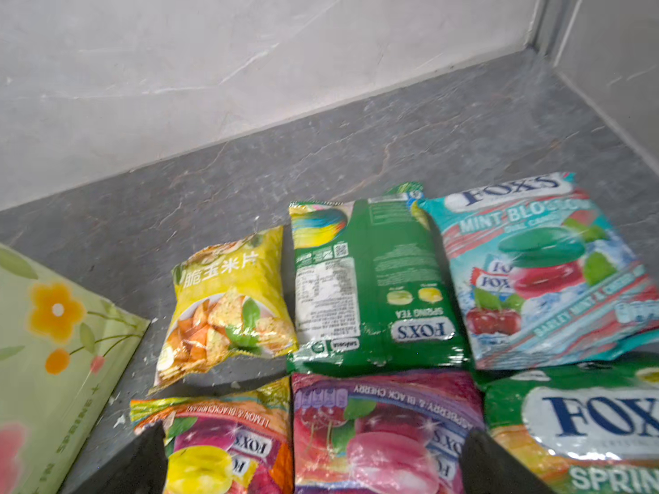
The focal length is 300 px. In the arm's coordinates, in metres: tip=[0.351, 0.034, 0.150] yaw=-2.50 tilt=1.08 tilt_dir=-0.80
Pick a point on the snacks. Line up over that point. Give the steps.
Snacks: pixel (368, 325)
Where the gripper would land: (354, 461)
Offset right in the picture ~ 0.017 m
Offset up in the picture ~ 0.082 m
Picture right, in the arm's axes = (cos(yaw), sin(yaw)) = (cos(-2.50), sin(-2.50)) = (-0.801, -0.598)
Picture up, in the arm's axes = (-sin(yaw), cos(yaw)) = (0.598, -0.801)
Move = offset right * picture right + offset up * picture up = 0.017 * (-0.801, -0.598) + 0.082 * (0.598, -0.801) = (0.035, -0.076) m
Target = tip + move = (0.351, 0.034) + (0.035, -0.076) = (0.386, -0.042) m
Distance to move = sqrt(0.035**2 + (-0.076)**2) = 0.084 m
Already lined up (within 0.02 m)? 0.084 >= 0.02, so no
